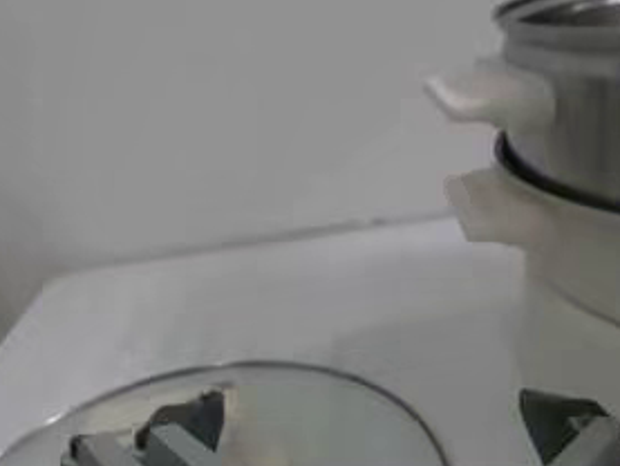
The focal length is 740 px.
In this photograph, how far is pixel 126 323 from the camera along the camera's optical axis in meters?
0.61

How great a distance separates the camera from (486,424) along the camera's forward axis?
420mm

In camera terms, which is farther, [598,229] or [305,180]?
[305,180]

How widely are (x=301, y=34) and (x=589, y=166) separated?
1.356 feet

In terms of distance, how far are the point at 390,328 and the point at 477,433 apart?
0.14 m

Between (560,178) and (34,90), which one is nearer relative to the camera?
(560,178)

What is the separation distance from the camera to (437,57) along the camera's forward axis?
0.67m

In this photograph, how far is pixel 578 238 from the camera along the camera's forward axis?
31.8 centimetres

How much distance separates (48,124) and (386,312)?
367 mm

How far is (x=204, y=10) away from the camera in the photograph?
65.7 cm

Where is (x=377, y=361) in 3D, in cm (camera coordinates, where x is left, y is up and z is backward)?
(-4.6, -8.8, -50.3)

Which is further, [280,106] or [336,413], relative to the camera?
[280,106]

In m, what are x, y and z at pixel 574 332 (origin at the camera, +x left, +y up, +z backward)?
(-0.126, -0.047, -0.346)

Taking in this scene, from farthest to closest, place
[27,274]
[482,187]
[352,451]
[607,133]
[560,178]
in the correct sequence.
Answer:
[27,274] → [352,451] → [482,187] → [560,178] → [607,133]

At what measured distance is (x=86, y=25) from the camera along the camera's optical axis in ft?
2.17

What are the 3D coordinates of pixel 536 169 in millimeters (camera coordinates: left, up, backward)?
(-107, 30, -342)

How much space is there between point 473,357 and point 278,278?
0.22 m

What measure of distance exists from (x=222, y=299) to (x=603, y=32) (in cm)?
42.6

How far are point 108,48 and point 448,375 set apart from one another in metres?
0.42

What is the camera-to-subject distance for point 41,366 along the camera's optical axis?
569 mm

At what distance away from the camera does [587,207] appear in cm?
30.4

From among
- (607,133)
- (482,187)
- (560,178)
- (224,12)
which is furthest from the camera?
(224,12)

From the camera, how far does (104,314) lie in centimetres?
63.5
